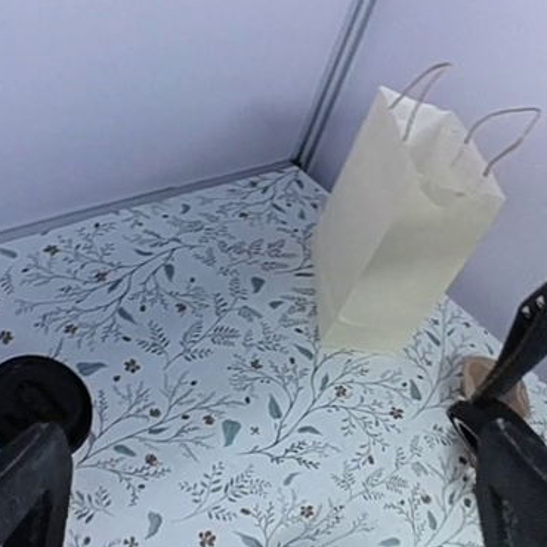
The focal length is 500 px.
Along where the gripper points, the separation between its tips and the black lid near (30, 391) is 171 mm.
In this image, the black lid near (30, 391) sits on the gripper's left.
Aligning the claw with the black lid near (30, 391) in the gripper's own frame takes 178 mm left and 177 mm down.
